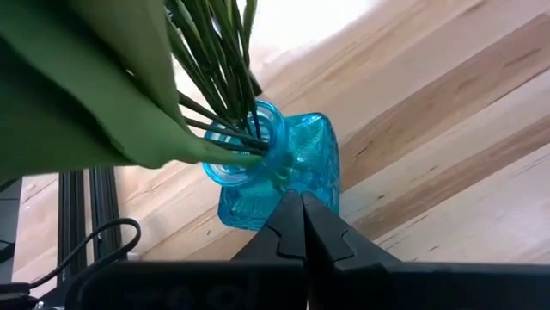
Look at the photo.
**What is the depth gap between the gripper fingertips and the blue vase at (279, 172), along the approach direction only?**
Around 1.4in to go.

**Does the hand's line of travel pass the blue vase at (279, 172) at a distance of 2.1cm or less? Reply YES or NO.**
YES

